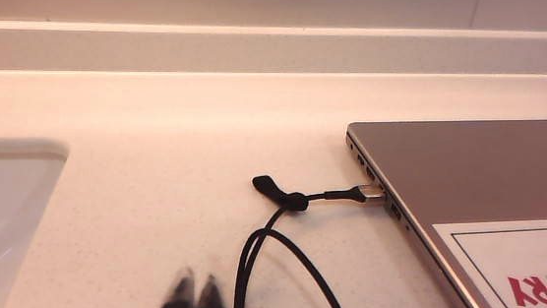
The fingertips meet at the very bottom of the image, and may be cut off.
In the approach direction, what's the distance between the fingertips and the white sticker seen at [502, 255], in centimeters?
11.3 cm
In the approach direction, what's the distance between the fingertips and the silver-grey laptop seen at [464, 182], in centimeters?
18.2 cm
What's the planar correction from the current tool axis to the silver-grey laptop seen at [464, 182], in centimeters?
16.0 cm right and 11.0 cm down
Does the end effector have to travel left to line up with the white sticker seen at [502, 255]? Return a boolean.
False
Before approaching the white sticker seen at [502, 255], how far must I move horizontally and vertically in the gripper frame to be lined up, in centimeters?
15.0 cm right and 10.6 cm down
